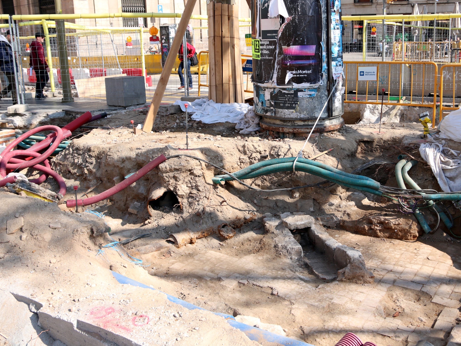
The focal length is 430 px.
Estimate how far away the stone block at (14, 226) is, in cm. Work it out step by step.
Opposite edges: (22, 217), (7, 233)
Physical size ≈ 22.0 cm
Apparent size = √((22 - 7)² + (233 - 217)²) = 22 px
Depth = focal length × physical size / apparent size = 430 × 22.0 / 22 = 430.0 cm
